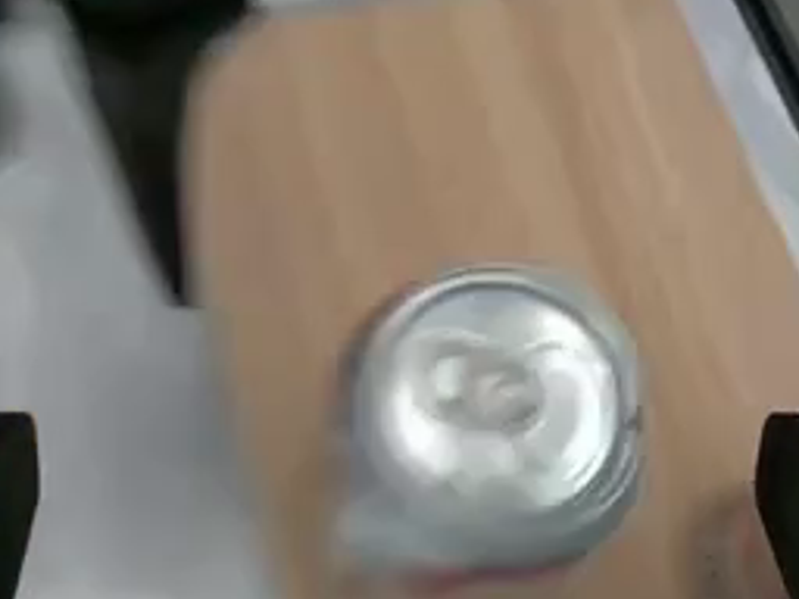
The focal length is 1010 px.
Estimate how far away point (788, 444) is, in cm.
10.0
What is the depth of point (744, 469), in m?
0.311
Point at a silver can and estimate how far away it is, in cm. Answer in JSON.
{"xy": [491, 375], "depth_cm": 19.0}
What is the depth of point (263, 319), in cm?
32.4
